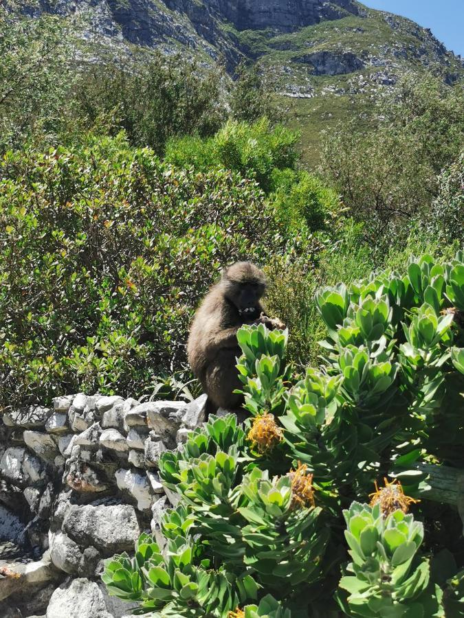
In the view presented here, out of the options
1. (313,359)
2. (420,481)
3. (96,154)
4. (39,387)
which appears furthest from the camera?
(96,154)

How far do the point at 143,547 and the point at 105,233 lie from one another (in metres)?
4.55

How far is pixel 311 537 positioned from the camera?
1783 mm

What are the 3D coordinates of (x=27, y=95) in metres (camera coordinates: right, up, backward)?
(-4.78, 5.00, -11.47)

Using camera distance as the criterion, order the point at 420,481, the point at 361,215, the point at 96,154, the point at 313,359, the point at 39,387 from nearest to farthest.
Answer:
the point at 420,481
the point at 313,359
the point at 39,387
the point at 96,154
the point at 361,215

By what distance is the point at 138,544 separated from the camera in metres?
2.37

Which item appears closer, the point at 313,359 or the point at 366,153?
the point at 313,359

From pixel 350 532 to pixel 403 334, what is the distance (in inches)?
44.8

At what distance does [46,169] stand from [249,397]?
539 centimetres

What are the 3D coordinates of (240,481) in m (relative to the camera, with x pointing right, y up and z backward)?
(0.04, -0.75, -2.13)

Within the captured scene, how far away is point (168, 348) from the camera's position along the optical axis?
538 centimetres

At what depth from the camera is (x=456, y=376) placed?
2.01m

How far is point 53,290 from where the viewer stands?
18.5 ft

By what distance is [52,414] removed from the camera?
5.20 m

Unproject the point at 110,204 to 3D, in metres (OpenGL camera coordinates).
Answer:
(-1.52, 1.31, -6.15)

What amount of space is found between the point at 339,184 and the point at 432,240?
4.75m

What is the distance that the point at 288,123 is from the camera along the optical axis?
2373 cm

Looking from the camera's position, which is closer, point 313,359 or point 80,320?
point 313,359

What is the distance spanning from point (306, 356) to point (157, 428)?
141cm

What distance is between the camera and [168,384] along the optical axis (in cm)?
500

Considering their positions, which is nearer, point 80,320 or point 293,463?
point 293,463

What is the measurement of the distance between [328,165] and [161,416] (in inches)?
404

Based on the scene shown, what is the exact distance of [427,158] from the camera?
42.7 feet
